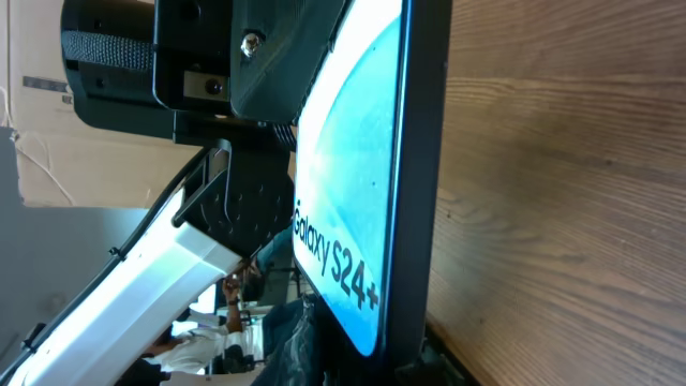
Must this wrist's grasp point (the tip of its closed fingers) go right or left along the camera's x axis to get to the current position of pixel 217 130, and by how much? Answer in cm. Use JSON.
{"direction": "left", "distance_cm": 7.7}

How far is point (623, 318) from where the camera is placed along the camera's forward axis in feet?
0.954

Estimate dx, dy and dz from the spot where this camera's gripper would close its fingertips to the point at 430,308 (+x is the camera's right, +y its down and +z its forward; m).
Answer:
(0.138, 0.144, 0.436)

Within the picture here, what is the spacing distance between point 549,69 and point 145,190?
2.424 ft

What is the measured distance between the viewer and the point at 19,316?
2.893 metres

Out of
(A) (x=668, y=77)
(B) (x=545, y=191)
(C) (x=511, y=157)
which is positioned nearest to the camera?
(A) (x=668, y=77)

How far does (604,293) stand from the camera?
1.001 feet

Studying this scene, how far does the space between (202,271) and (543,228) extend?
13.12 inches

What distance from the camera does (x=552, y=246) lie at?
1.156 feet

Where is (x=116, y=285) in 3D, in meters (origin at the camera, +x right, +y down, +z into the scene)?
(-0.161, 0.068, 0.248)

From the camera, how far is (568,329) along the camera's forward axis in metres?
0.332

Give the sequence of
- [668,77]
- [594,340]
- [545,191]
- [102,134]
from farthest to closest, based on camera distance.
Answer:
[102,134], [545,191], [594,340], [668,77]

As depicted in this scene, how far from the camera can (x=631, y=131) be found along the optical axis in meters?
0.293

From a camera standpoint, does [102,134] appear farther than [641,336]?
Yes

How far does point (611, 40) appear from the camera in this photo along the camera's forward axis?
0.312 m

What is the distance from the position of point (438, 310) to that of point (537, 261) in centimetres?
18.7

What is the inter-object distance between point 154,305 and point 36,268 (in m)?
3.582

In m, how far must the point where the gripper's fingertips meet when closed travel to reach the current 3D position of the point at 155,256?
0.194

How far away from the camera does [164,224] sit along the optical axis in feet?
0.816

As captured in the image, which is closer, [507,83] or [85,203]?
[507,83]

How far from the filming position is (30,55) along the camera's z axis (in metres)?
0.608

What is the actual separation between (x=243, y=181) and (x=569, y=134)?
316 mm

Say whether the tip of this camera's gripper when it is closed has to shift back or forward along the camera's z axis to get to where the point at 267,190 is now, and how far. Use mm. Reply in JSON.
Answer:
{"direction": "forward", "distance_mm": 146}

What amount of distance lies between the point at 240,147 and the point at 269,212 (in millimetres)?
51

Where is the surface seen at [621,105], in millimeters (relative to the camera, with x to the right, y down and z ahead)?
(246, -75, 302)

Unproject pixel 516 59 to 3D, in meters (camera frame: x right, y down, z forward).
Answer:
(0.208, -0.156, 0.408)
